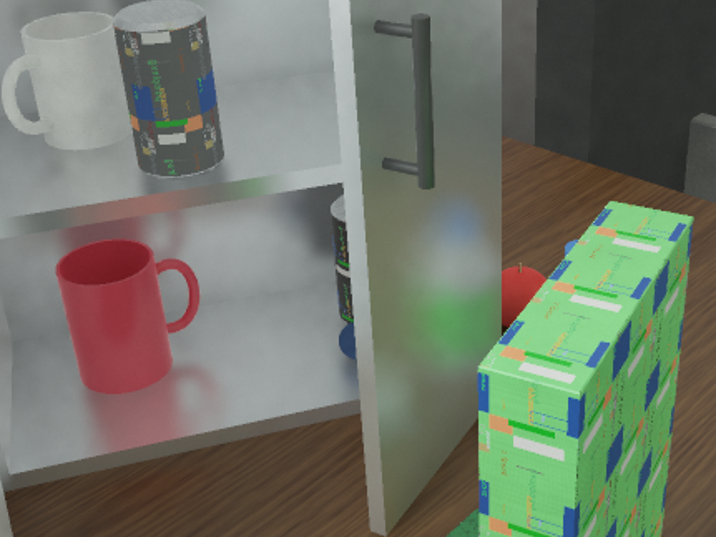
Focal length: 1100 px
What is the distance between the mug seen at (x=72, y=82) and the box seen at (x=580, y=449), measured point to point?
21.1in.
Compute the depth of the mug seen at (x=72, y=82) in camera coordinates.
34.5in.
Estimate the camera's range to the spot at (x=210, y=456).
37.0in.
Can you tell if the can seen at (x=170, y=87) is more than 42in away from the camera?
No.
